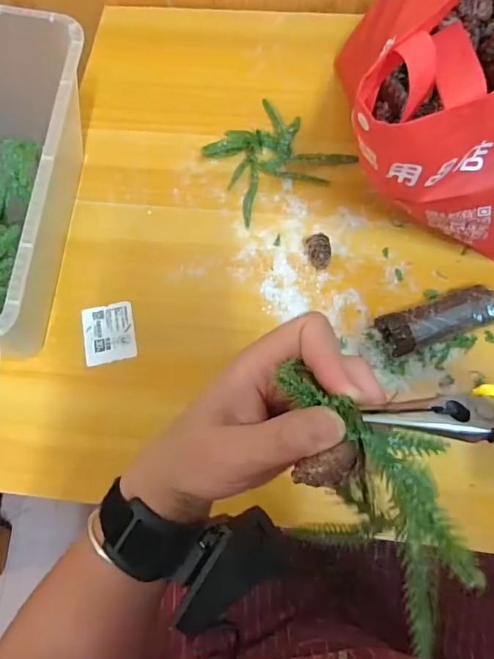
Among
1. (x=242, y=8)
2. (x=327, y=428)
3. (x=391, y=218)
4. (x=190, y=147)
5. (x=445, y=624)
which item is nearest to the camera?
(x=327, y=428)

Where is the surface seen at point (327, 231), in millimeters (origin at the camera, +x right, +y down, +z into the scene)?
(83, -101, 480)

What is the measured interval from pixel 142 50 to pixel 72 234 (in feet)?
0.887

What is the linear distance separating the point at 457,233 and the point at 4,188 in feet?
1.389

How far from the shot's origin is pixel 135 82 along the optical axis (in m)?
0.568

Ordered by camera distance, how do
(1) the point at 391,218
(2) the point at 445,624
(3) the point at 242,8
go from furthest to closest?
(3) the point at 242,8 > (1) the point at 391,218 > (2) the point at 445,624

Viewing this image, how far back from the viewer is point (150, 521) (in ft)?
0.793

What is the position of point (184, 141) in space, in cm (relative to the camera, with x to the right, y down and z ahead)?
(-7.2, -21.5, 53.4)

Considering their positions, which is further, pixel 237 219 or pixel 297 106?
pixel 297 106

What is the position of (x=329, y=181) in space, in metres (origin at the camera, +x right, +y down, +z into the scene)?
(0.088, -0.158, 0.499)

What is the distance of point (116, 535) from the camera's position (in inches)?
9.57

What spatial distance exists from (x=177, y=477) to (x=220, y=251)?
0.955 feet

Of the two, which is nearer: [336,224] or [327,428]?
[327,428]

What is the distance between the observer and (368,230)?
0.475 metres

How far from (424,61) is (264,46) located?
359mm

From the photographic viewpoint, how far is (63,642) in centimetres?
25.7

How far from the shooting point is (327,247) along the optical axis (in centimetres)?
45.7

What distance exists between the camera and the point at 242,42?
0.589 meters

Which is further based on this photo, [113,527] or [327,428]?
[113,527]

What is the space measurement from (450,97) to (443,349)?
0.229 m

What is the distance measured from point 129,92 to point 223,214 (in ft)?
0.706

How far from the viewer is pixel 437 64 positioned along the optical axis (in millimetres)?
294

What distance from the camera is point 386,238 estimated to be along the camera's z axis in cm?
47.2
